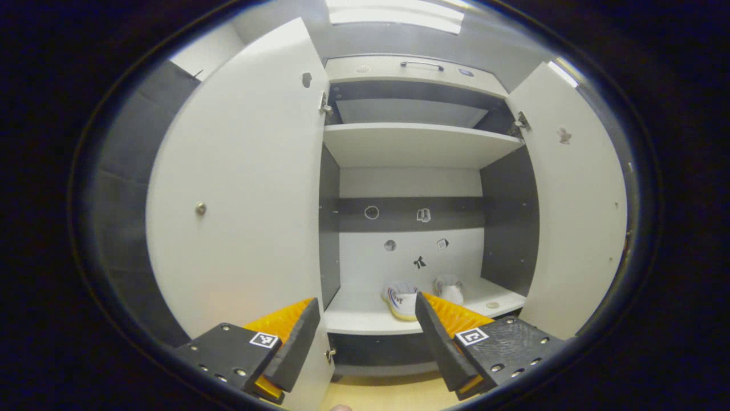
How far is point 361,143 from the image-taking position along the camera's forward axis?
1.355ft

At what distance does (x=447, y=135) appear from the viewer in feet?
1.146

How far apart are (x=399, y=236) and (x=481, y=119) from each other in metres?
0.546

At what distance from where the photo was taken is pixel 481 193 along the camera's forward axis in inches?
21.88

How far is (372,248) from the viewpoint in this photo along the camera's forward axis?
55.8 cm

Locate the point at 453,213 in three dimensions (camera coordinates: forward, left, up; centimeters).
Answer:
(55.6, -29.4, -2.3)

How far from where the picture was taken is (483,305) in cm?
32.5

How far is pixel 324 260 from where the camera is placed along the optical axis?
0.403 m

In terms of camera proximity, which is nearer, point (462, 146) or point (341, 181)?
point (462, 146)

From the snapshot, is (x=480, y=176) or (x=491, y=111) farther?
(x=480, y=176)

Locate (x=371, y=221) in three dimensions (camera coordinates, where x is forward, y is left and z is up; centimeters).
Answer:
(56.6, -2.1, -5.2)

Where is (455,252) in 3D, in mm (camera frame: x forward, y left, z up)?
(543, -307, -171)

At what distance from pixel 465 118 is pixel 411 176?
312 millimetres

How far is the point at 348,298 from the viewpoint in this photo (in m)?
0.457

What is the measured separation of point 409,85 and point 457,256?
0.611 meters

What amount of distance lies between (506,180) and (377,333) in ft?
1.838

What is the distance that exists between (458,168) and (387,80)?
0.402 meters

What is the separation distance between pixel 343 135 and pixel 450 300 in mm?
488

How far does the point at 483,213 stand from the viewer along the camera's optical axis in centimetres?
54.7

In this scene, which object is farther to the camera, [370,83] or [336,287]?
[336,287]

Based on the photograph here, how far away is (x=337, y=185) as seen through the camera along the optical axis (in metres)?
0.554
